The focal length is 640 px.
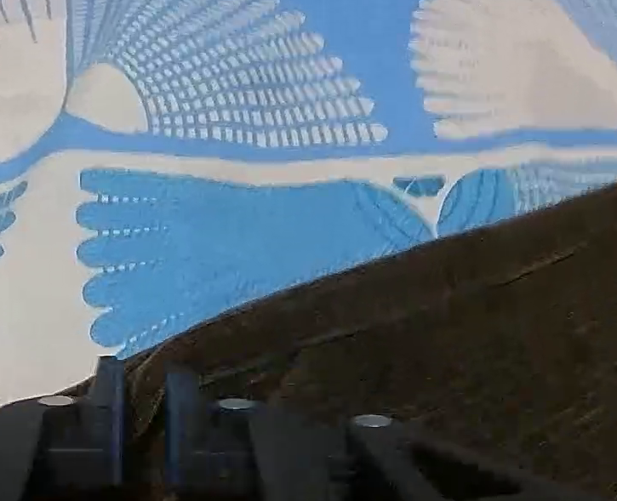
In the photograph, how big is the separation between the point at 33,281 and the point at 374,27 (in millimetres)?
216

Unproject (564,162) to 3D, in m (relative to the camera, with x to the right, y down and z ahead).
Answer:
(0.122, -0.039, 0.277)

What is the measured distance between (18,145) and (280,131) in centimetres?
11.4

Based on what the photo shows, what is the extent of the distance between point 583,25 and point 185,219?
280 millimetres

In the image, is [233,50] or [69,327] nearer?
[69,327]

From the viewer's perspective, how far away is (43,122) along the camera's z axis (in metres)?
0.26

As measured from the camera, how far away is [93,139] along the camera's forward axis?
0.835 feet

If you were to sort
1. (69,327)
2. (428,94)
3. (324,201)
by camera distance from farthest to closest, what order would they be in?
(428,94) → (324,201) → (69,327)

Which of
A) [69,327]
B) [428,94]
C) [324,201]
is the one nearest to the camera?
[69,327]

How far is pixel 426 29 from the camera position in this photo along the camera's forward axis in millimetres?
326

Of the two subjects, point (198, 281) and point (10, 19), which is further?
point (10, 19)

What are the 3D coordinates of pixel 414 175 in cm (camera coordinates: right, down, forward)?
(4.5, -3.0, 26.2)

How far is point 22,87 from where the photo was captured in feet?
0.89

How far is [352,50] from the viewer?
1.008 feet

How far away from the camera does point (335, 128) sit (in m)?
0.27

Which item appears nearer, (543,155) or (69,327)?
(69,327)

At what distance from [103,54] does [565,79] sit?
0.799 feet

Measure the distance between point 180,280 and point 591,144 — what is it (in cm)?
20.7

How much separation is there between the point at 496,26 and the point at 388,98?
104mm

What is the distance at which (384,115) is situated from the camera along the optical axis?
28.2 cm

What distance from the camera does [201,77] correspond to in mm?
284

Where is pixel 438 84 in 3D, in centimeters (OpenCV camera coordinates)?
(6.6, -7.9, 29.9)

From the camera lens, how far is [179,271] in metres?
0.22
